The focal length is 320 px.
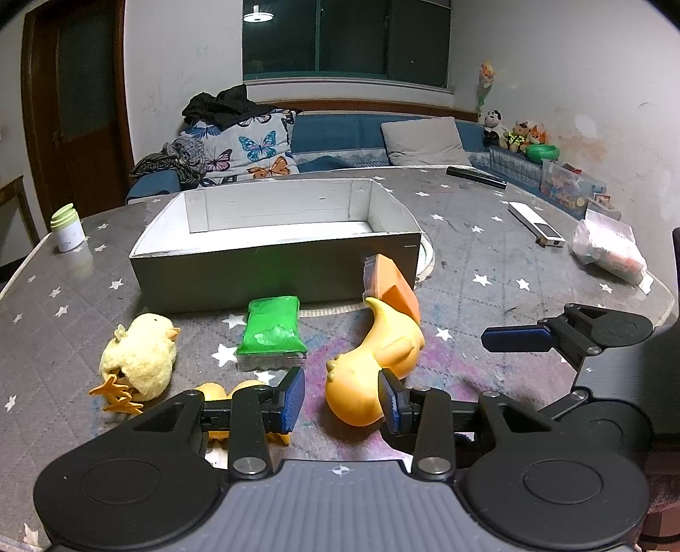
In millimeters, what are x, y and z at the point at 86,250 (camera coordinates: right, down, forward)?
(-448, -85, 412)

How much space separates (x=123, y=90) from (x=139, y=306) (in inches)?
79.44

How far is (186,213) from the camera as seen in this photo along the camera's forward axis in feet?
1.32

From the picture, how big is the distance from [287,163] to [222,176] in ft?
1.22

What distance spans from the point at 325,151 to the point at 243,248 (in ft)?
6.19

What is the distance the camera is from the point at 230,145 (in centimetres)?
147.9

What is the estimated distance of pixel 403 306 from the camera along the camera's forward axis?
0.840 feet

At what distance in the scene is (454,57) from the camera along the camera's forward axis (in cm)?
233.3

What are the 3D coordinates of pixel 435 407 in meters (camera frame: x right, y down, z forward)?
(0.029, 0.033, 0.090)

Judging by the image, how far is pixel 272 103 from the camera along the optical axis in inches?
79.25

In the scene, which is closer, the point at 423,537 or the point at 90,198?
the point at 423,537

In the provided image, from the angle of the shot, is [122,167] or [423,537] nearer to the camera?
[423,537]

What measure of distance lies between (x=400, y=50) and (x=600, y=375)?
129.08 inches

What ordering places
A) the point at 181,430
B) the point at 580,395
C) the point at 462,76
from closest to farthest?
1. the point at 181,430
2. the point at 580,395
3. the point at 462,76

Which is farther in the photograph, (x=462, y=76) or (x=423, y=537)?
(x=462, y=76)

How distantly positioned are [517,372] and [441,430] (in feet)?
0.69

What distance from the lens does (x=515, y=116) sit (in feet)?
6.52

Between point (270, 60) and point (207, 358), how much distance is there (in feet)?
9.03

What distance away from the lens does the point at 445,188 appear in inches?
24.97

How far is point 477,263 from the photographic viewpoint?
1.260 ft

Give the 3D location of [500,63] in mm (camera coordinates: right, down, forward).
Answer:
(1348, -2004, 1870)

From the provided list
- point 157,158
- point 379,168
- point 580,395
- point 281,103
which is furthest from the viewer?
point 281,103

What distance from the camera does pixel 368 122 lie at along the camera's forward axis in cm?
191.2
